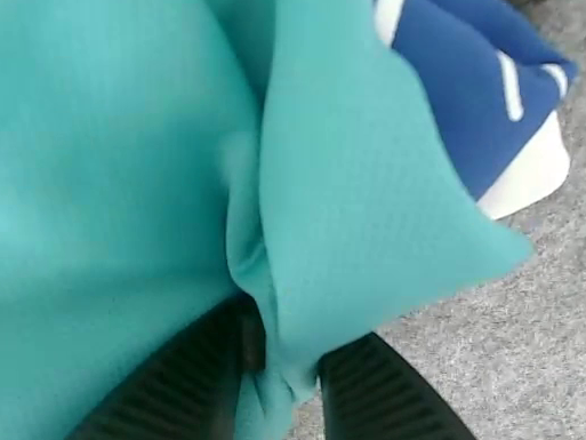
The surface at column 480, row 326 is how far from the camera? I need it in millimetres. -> Approximately 181 mm.
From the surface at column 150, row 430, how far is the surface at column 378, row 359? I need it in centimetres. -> Approximately 4.6 cm.
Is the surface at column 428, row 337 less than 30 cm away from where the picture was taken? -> Yes.
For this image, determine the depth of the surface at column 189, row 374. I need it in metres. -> Approximately 0.099 m.
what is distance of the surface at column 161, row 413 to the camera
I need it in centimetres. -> Approximately 8.8 cm.
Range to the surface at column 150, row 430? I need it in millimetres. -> Approximately 85 mm.
